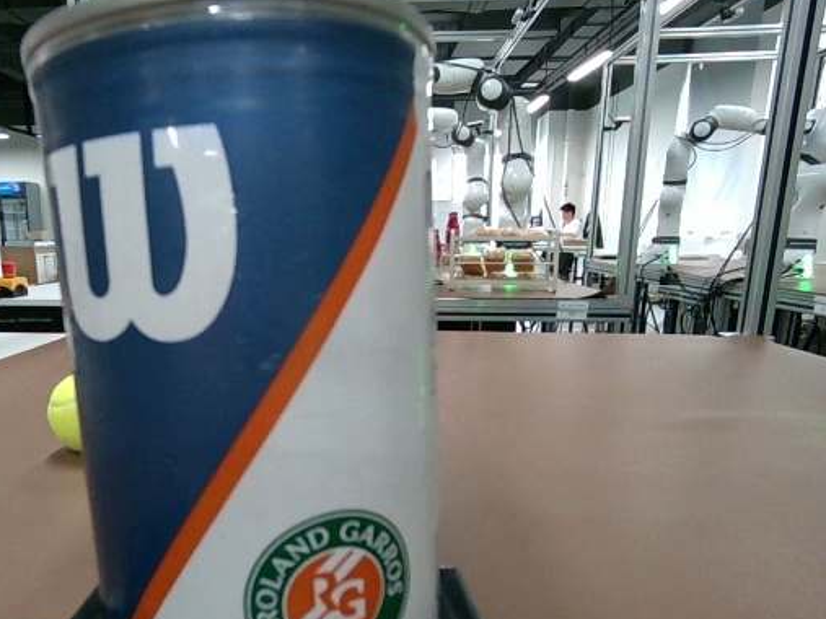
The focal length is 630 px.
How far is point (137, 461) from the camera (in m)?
0.10
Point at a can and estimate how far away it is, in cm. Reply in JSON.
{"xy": [232, 124], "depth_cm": 9.1}
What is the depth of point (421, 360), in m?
0.11
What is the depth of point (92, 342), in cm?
10.5
